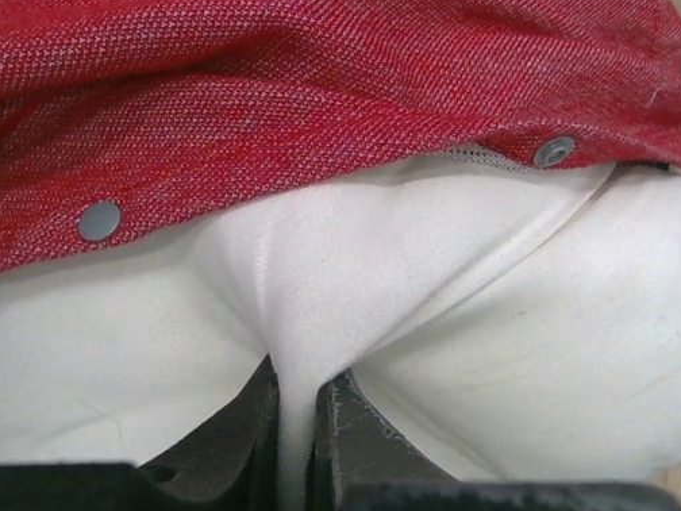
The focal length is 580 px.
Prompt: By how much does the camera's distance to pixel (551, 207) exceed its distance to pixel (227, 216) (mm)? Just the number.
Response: 25

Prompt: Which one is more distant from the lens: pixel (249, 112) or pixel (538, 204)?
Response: pixel (538, 204)

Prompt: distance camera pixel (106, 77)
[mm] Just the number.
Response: 135

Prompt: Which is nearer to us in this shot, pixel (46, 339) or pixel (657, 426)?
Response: pixel (46, 339)

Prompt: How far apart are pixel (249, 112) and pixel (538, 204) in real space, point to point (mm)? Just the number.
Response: 82

